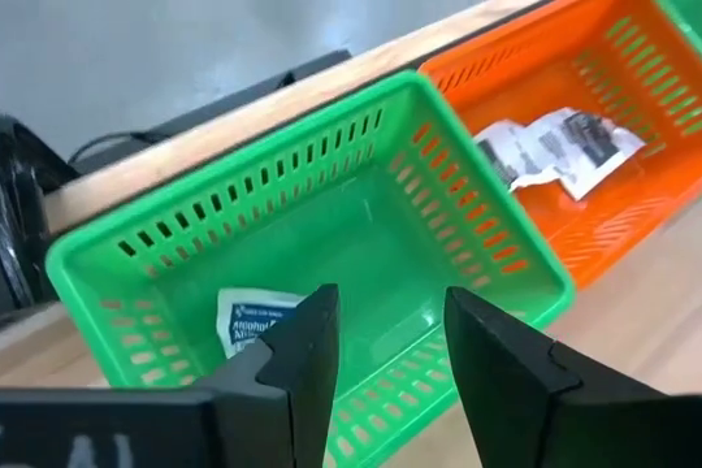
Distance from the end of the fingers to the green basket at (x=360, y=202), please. The green basket at (x=360, y=202) lies roughly 0.109 m from the fingertips.
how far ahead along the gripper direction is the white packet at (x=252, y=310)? Measured along the approach axis, the fingertips are short of the white packet at (x=252, y=310) by 0.064 m.
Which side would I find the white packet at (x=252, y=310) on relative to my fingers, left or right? Measured against the claw, the white packet at (x=252, y=310) lies left.
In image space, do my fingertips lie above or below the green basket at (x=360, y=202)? The fingertips appear below the green basket at (x=360, y=202) in the photo.
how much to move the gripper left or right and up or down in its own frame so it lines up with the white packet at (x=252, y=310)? To center the white packet at (x=252, y=310) on the tool axis, the gripper moves 0.057 m left and 0.036 m down.
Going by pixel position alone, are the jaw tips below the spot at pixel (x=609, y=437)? No.
